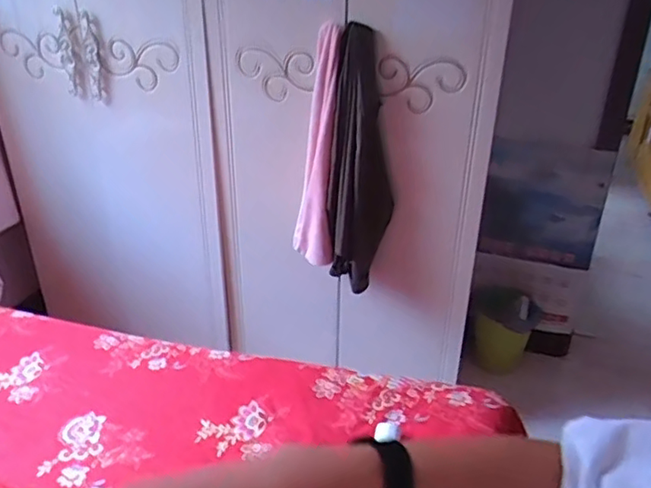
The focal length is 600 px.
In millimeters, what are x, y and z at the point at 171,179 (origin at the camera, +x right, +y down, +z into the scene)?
(-461, -192, 1791)

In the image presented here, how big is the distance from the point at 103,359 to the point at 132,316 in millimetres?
687

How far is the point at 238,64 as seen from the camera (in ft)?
5.178

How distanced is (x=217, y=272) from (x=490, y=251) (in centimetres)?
99.4

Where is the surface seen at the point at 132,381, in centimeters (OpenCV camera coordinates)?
(-45.0, 32.2, 139.7)

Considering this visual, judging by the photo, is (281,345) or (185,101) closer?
(185,101)

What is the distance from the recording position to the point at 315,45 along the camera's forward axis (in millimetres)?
1460

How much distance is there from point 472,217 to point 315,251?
435 millimetres

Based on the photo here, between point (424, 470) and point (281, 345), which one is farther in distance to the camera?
point (281, 345)

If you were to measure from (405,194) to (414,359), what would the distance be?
554 millimetres

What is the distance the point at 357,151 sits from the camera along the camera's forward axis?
1.556m

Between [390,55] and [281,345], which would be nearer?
[390,55]

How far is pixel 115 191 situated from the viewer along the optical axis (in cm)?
189.4

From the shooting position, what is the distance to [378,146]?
1.536m

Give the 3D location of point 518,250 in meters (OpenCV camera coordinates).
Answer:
(0.691, 0.023, 2.144)

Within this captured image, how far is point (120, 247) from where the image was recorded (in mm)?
1996

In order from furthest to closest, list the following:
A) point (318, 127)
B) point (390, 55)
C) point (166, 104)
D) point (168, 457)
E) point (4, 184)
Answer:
1. point (4, 184)
2. point (166, 104)
3. point (318, 127)
4. point (390, 55)
5. point (168, 457)

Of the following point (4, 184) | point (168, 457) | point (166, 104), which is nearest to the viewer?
point (168, 457)

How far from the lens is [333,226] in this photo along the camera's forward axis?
161.4 centimetres

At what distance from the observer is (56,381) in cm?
139.2

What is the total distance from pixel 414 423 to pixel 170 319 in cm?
110.9

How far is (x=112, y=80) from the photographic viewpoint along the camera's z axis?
5.520ft

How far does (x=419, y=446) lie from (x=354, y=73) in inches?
46.28
